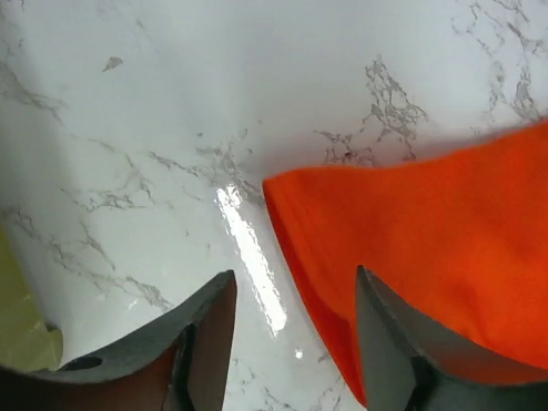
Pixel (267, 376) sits 29.8 cm from the camera.
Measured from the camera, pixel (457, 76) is 25.4 cm away.
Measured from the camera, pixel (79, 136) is 26.5 cm away.
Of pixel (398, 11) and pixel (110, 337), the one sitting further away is pixel (110, 337).
